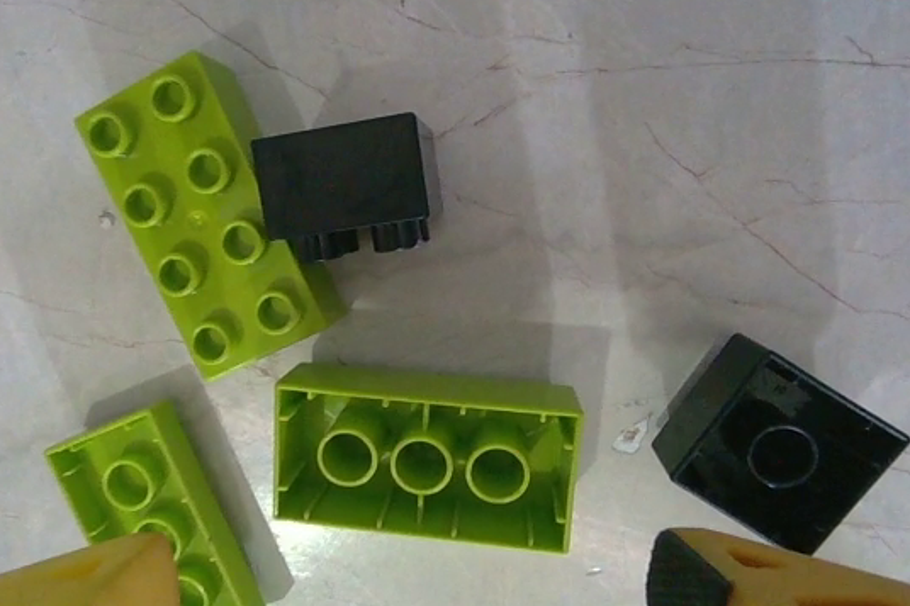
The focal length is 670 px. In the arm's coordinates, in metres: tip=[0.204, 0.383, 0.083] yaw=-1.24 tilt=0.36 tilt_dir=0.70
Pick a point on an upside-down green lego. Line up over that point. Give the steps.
Upside-down green lego: pixel (428, 454)
Spot straight below the gripper: (443, 454)
Error right in the picture: about -0.004 m
Error up in the picture: about -0.003 m
Picture right, in the arm's axes = (cos(yaw), sin(yaw)) = (cos(-1.24), sin(-1.24)) = (0.325, -0.946)
Picture up, in the arm's axes = (-sin(yaw), cos(yaw)) = (0.946, 0.325)
Move = error right * picture right + error up * picture up = -0.004 * (0.325, -0.946) + (-0.003) * (0.946, 0.325) = (-0.004, 0.003) m
New position = tip + move = (0.204, 0.383) + (-0.004, 0.003) = (0.200, 0.386) m
Length of the move = sqrt((-0.004)^2 + 0.003^2) = 0.005 m
Lined up before moving (within 0.02 m)? 0.005 < 0.02, so yes
